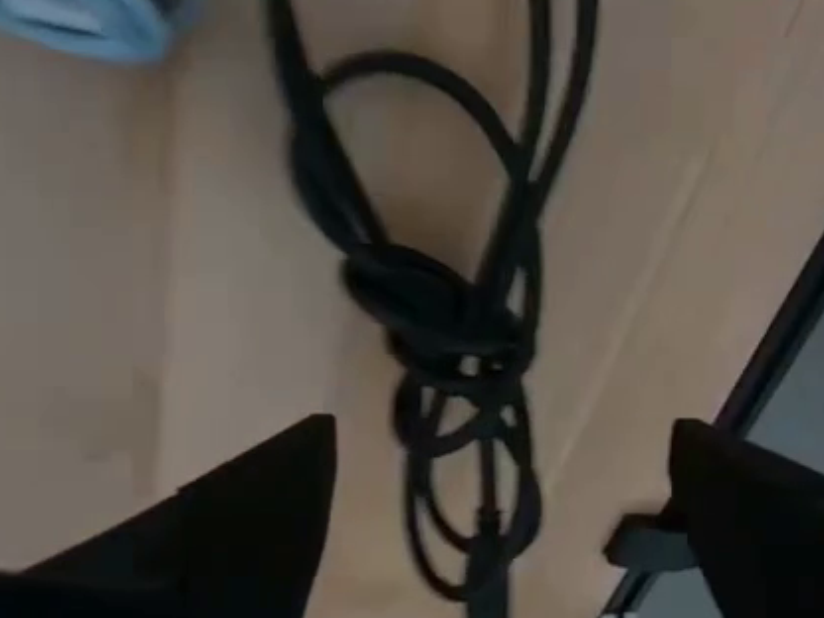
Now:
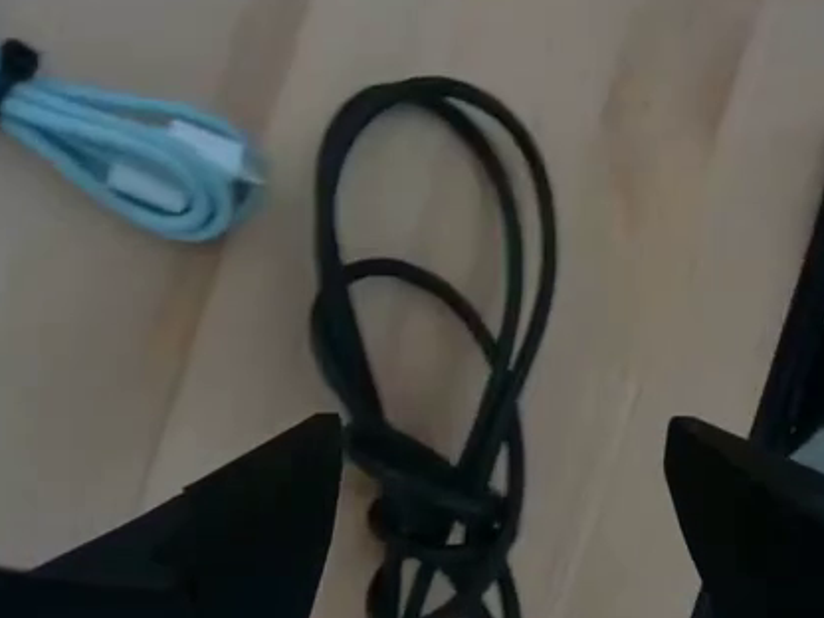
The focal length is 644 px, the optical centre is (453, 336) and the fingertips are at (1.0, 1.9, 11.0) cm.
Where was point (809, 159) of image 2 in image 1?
out of view
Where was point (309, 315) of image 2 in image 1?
[286, 145]
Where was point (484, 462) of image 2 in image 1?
[499, 286]
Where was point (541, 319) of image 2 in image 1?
[571, 121]
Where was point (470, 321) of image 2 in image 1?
[484, 122]
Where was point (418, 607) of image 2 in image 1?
[435, 425]
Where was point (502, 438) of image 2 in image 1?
[517, 264]
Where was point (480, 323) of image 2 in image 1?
[497, 123]
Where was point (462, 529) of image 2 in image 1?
[474, 360]
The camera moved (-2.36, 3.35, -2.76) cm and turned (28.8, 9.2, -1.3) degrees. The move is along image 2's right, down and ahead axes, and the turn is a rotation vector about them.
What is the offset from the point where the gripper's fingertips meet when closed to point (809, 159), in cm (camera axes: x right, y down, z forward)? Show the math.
In image 1: out of view, so can't triangulate
Depth by eye ≈ 25.5 cm
Right of the camera = (x - centre x) * depth / focal length = (809 - 453) * 25.5 / 644 = 14.1 cm
Down from the camera = (y - centre y) * depth / focal length = (159 - 336) * 25.5 / 644 = -7.0 cm
Offset = (right, down, depth) - fingertips = (14.1, -7.0, 25.5) - (1.0, 1.9, 11.0) = (13.1, -8.9, 14.5) cm
Between the fingers? no
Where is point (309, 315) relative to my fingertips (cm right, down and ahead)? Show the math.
In image 1: (286, 145)
Lens distortion: small
Without the rotation = (286, 145) rotated by (-28.8, -9.2, 1.3) degrees = (174, 470)
Disparity in y = 470 - 315 = 155 px
Pixels from centre = 470 - 336 = 134 px
Depth = (focal length * move down - pixels from centre * move ahead) / disparity = (644 * 3.35 - 134 * (-2.76)) / 155 = (2157.4 - (-369.84)) / 155 = 2527.24 / 155 = 16.3 cm
Right of the camera = (x - centre x) * depth / focal length = (309 - 453) * 16.3 / 644 = -3.6 cm
Down from the camera = (y - centre y) * depth / focal length = (315 - 336) * 16.3 / 644 = -0.5 cm
Offset = (right, down, depth) - fingertips = (-3.6, -0.5, 16.3) - (1.0, 1.9, 11.0) = (-4.6, -2.4, 5.3) cm
Between the fingers? no
